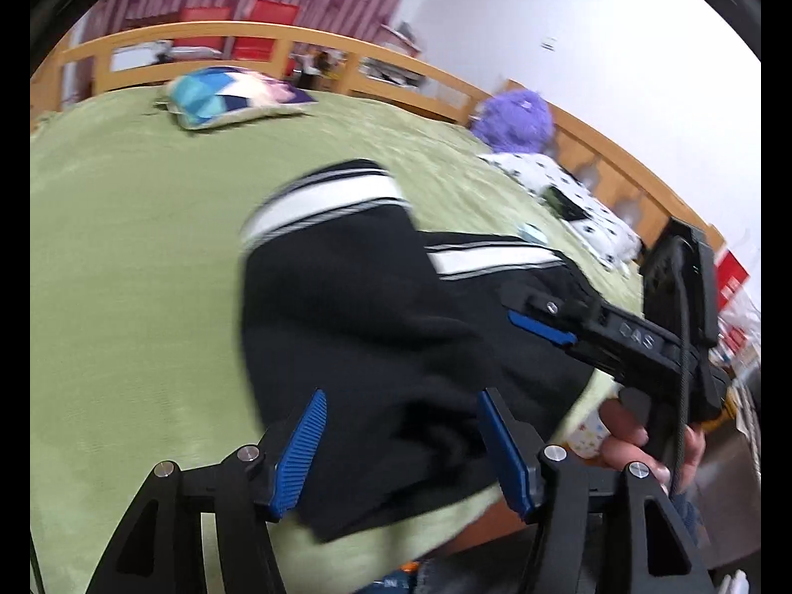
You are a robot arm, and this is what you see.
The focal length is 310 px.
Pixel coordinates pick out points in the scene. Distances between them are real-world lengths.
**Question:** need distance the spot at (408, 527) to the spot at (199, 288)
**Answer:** 0.262 m

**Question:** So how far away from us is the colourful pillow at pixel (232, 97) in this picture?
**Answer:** 0.472 m

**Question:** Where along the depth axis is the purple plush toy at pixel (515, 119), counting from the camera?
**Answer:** 1.132 m

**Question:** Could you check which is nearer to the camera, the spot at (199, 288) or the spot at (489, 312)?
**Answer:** the spot at (199, 288)

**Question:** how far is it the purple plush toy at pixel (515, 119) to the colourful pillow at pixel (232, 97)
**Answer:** 1.163 m

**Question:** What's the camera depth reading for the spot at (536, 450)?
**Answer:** 0.073 m

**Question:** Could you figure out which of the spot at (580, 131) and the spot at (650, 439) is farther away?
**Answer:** the spot at (580, 131)

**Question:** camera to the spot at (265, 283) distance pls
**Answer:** 0.207 m

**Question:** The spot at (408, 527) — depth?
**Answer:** 0.170 m

